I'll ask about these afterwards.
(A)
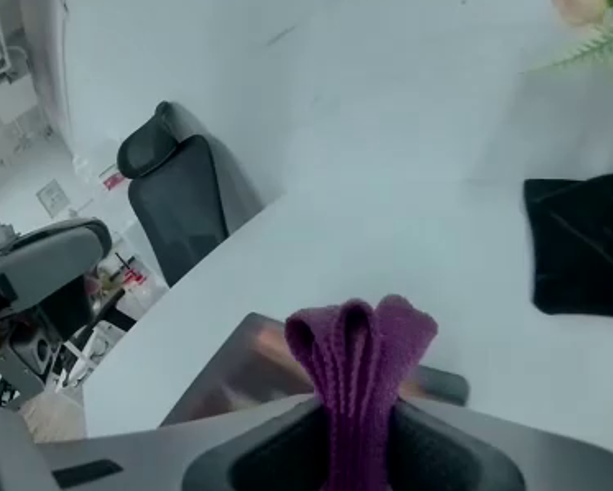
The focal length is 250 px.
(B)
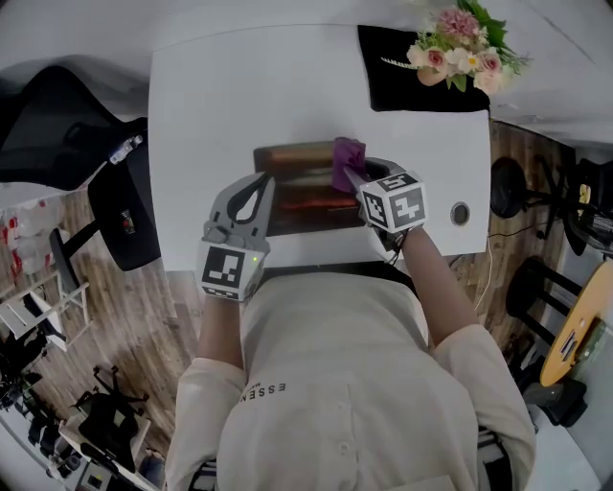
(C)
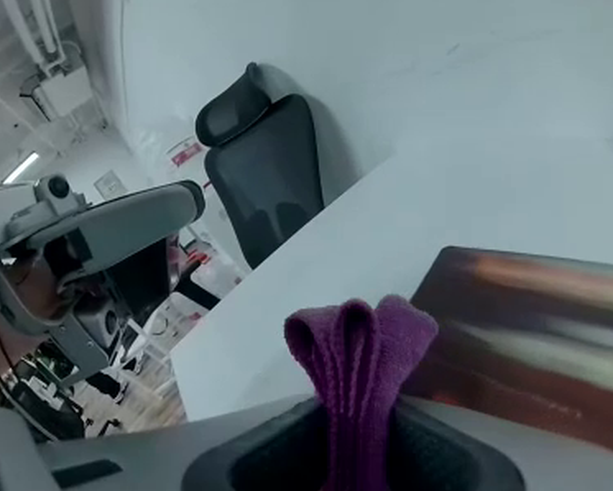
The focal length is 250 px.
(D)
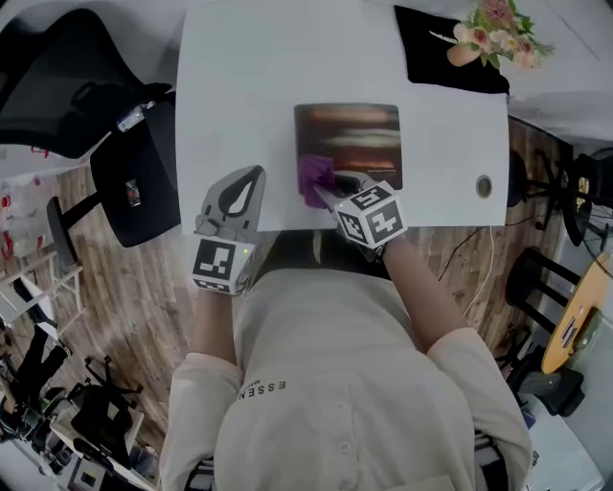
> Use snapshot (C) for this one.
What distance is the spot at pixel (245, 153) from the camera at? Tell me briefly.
About 814 mm.
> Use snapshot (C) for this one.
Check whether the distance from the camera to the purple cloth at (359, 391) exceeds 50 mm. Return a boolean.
True
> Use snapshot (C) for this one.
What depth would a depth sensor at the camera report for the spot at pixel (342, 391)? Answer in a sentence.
The spot at pixel (342, 391) sits about 86 mm away.
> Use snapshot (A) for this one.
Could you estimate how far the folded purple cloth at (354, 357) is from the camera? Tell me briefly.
91 mm, roughly.
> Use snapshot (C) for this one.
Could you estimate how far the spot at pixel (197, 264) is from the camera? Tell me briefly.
Roughly 874 mm from the viewpoint.
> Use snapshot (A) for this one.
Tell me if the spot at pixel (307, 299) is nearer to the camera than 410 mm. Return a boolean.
True
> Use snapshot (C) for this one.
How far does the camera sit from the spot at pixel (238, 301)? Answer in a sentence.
It's about 349 mm away.
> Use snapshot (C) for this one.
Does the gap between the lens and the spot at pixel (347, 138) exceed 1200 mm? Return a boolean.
False
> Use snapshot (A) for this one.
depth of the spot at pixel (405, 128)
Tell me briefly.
Estimated at 350 mm.
